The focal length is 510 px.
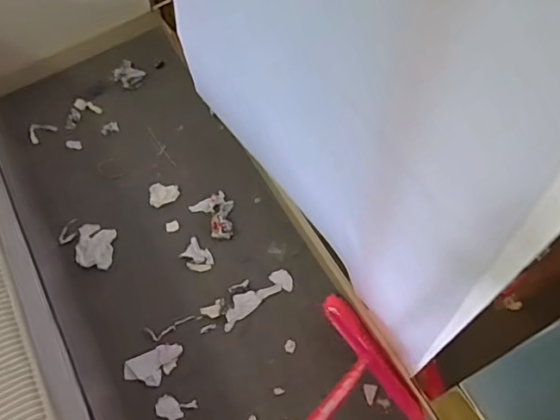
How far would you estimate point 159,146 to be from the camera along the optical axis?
61.44 inches

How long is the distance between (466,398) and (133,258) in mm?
887

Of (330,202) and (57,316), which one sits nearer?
(330,202)

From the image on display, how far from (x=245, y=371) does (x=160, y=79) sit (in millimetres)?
981

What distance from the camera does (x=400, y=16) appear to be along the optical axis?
1.686 feet

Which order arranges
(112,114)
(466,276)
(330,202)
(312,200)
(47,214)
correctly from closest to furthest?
(466,276) < (330,202) < (312,200) < (47,214) < (112,114)

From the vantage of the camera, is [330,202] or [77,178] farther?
[77,178]

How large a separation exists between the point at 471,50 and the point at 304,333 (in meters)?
0.94

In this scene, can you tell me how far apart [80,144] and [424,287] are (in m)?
1.20

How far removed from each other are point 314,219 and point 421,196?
0.54 meters

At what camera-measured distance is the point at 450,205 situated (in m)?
0.58

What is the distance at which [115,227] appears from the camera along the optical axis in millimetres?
1436

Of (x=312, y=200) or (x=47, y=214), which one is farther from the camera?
(x=47, y=214)

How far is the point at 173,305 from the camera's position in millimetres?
1312

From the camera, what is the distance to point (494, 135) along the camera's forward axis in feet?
1.53

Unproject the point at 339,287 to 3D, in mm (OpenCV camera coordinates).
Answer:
(147, 194, 1279)

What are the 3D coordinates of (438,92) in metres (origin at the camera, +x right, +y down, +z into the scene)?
(0.158, -0.117, 0.509)

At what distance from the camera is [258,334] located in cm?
127.1

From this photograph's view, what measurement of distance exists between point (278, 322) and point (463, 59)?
935 mm

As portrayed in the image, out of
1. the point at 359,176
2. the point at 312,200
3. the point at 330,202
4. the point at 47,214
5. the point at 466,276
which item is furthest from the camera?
the point at 47,214

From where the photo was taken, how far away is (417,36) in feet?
1.64

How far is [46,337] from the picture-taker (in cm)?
97.9

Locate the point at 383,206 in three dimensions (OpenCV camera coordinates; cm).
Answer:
(15.3, -0.4, 75.7)
